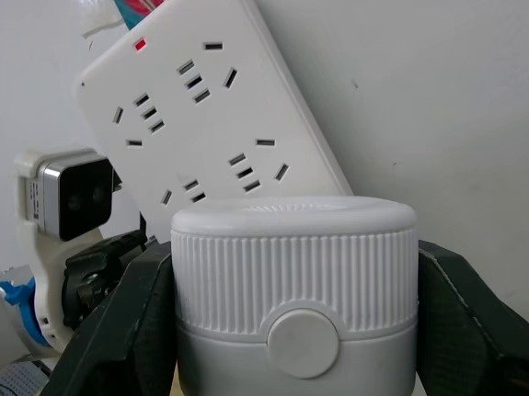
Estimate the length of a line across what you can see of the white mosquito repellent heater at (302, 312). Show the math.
True size ~ 5.1 cm
Edge pixels: (177, 315), (415, 310)
Apparent size = sqrt((415 - 177)**2 + (315 - 310)**2) = 238 px
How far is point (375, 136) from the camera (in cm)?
19.2
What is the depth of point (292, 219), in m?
0.070
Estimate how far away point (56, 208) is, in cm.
19.2
